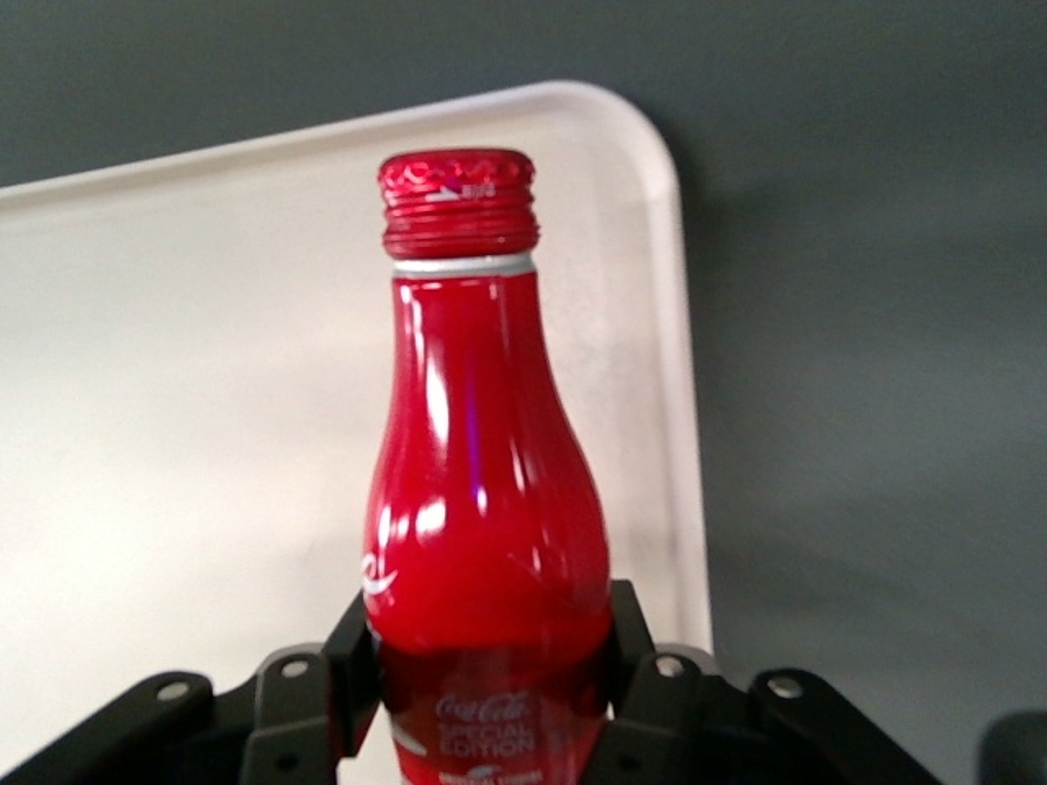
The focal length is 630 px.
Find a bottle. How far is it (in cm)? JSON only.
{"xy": [485, 540], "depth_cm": 11.3}
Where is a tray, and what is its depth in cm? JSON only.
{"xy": [226, 535], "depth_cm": 24.2}
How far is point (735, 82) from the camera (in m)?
0.179
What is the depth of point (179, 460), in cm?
24.2
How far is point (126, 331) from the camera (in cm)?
23.7
